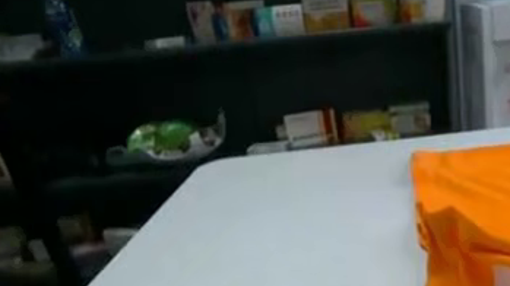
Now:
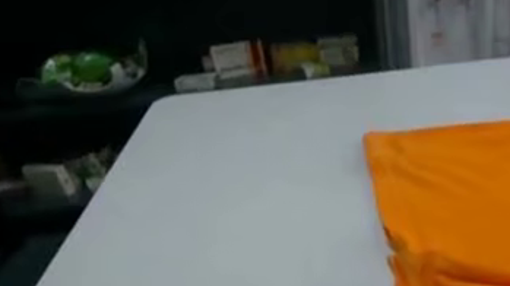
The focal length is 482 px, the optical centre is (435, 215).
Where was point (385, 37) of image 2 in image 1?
[458, 104]
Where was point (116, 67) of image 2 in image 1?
[194, 136]
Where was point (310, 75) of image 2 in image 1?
[380, 139]
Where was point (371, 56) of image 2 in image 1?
[444, 123]
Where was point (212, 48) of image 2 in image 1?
[286, 118]
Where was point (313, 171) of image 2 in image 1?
[369, 257]
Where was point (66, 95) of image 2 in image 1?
[149, 162]
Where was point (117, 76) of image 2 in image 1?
[195, 144]
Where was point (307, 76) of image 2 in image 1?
[376, 140]
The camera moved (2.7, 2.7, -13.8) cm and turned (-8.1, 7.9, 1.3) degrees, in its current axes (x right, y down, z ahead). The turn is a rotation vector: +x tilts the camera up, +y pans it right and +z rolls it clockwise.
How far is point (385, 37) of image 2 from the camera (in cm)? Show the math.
In image 1: (458, 104)
Lens distortion: small
Without the rotation = (458, 104) rotated by (8.1, -7.9, -1.3) degrees = (387, 29)
Parallax in y = 29 - 37 = -8 px, too small to triangulate
Depth ≈ 176.9 cm
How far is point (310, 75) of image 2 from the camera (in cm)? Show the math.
In image 1: (380, 139)
Lens distortion: small
Without the rotation = (380, 139) rotated by (8.1, -7.9, -1.3) degrees = (305, 66)
Parallax in y = 66 - 75 = -9 px, too small to triangulate
Depth ≈ 166.2 cm
